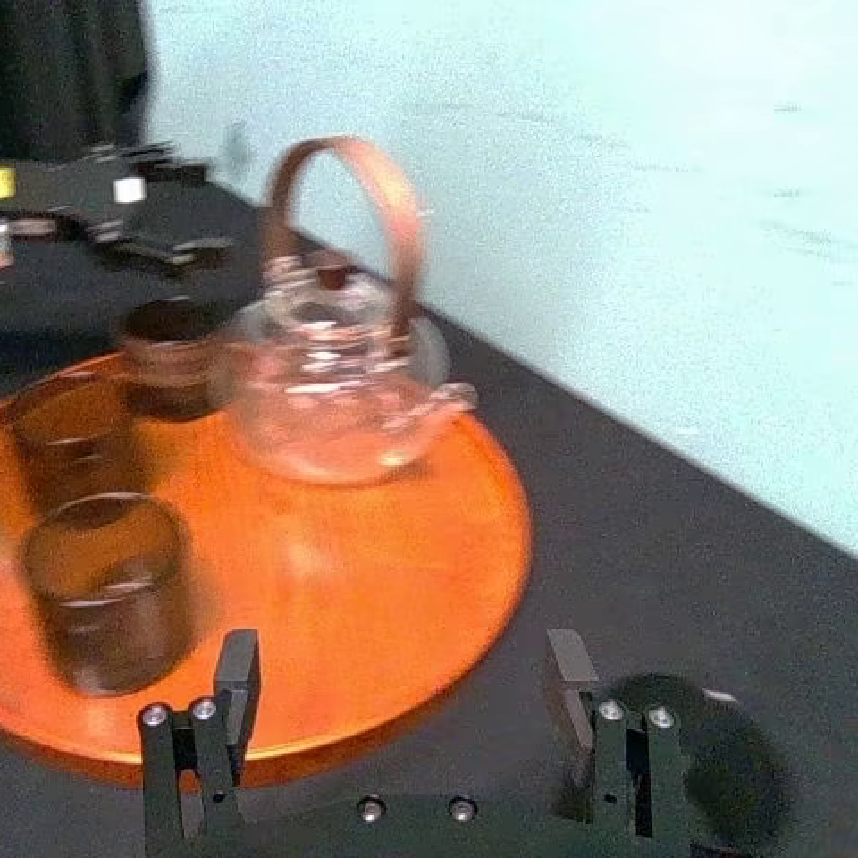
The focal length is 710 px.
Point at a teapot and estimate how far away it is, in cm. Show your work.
Location: (331, 370)
Opposite edges: (278, 168), (372, 481)
Size in the image = √((372 - 278)² + (481 - 168)²) = 327 px
Actual size ≈ 18.8 cm
Distance from the camera = focal length × actual size / size in the image = 710 × 18.8 / 327 = 40.8 cm
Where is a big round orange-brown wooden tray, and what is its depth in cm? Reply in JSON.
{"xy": [376, 590], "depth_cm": 35.8}
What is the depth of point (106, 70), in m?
0.96
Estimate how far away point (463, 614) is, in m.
0.35
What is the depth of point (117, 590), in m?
0.34
